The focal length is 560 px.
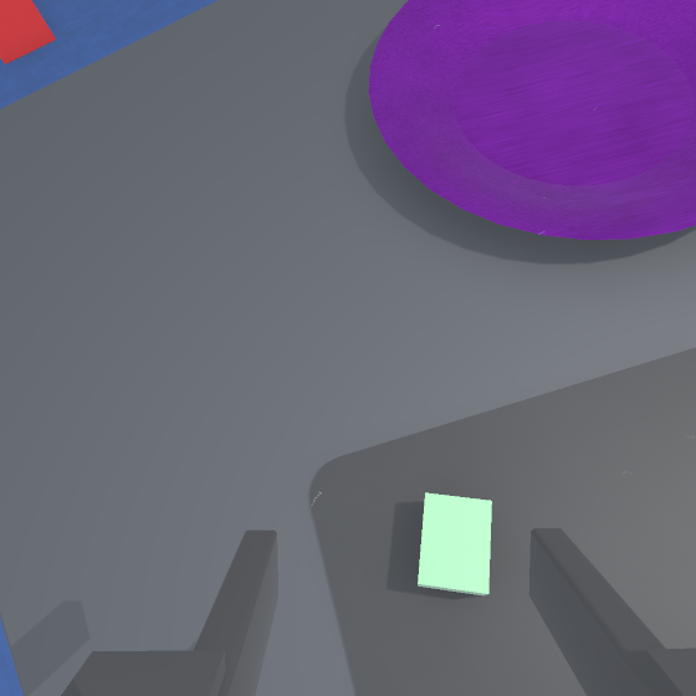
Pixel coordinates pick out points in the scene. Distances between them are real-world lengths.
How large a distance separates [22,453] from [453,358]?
0.696 feet

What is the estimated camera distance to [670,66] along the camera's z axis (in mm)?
327

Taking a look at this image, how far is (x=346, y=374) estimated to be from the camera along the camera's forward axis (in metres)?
0.27

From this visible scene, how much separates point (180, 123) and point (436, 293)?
204mm

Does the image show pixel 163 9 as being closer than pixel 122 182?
No

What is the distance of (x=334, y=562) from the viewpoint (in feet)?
0.77

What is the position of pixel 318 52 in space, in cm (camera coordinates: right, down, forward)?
(-1.9, -19.5, 37.2)

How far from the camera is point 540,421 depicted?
0.818 ft

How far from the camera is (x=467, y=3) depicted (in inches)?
13.98

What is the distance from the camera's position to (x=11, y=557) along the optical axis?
0.25 m

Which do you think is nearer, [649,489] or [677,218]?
[649,489]

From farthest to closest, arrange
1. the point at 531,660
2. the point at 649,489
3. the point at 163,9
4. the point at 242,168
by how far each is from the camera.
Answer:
1. the point at 163,9
2. the point at 242,168
3. the point at 649,489
4. the point at 531,660

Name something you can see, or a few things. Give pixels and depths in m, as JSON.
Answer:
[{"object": "plate", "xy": [546, 111], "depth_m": 0.323}, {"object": "block", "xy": [455, 544], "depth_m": 0.214}]

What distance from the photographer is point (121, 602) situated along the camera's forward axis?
238mm

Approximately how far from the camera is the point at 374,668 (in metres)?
0.22

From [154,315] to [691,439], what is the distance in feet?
0.86

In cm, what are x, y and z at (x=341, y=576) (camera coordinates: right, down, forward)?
(-0.3, 9.4, 23.1)

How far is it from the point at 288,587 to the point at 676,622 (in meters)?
0.15
